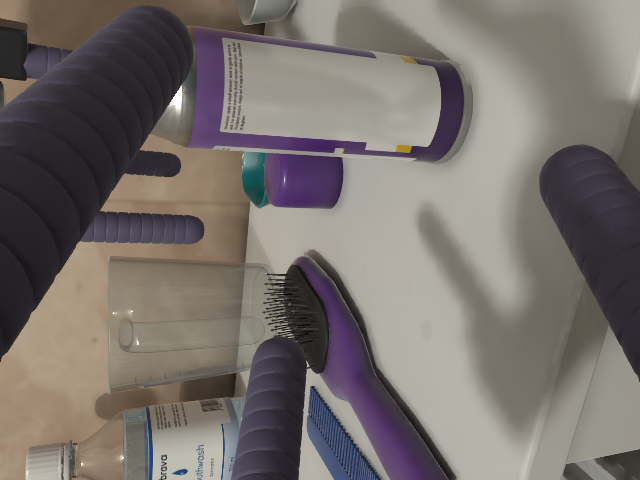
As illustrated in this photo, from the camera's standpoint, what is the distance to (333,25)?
378 mm

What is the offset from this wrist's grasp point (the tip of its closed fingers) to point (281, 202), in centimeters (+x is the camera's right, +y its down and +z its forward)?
(-3.0, -1.5, 22.0)

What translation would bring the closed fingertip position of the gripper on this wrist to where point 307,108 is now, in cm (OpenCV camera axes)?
(-0.9, -4.1, 6.9)

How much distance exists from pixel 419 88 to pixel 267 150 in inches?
2.69

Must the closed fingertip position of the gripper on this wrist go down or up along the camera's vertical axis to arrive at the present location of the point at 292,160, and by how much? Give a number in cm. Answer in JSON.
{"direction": "up", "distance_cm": 4.2}

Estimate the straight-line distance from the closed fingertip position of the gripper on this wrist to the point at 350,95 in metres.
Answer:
0.088

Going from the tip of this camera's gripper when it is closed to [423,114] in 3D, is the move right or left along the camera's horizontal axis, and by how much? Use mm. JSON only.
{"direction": "right", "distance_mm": 39}

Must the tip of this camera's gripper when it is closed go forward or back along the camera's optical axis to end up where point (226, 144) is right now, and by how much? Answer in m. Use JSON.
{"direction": "forward", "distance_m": 0.072}

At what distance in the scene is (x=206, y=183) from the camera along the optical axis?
1.887ft

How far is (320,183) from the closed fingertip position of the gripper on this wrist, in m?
0.219

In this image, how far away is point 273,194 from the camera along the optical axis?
0.365m

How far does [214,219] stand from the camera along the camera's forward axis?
59.1cm

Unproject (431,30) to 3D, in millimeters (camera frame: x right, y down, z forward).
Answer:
(54, -102, 265)

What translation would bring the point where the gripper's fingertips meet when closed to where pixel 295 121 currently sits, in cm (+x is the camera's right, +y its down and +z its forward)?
(-1.4, -3.6, 7.0)

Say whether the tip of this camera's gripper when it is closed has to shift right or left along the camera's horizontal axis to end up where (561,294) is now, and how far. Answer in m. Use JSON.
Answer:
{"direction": "right", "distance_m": 0.080}

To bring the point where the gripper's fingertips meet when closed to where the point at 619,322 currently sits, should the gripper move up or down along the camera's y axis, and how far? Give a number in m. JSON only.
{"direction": "down", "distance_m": 0.023}

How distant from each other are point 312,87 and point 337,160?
155 millimetres

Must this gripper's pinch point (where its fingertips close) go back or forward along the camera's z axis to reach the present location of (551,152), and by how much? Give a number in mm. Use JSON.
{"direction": "forward", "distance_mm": 53}

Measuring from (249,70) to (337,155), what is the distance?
5.6 centimetres

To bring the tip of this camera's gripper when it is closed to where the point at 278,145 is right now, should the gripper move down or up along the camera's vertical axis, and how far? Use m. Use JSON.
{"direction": "up", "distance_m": 0.028}
